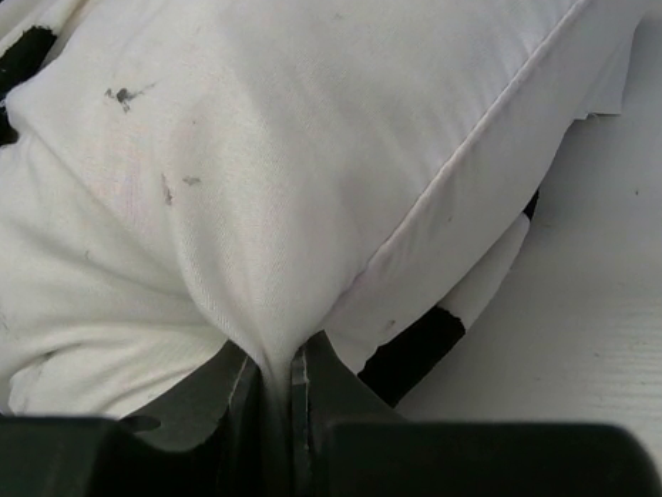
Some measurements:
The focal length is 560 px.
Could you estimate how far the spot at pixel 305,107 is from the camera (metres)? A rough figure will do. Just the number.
0.14
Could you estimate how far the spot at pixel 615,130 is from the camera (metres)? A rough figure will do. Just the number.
0.29
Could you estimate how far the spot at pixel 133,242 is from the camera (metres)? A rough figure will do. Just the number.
0.14
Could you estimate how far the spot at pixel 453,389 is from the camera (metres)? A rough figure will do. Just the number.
0.29
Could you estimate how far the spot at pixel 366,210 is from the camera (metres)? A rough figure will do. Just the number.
0.14
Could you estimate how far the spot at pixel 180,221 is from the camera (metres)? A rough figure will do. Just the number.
0.13
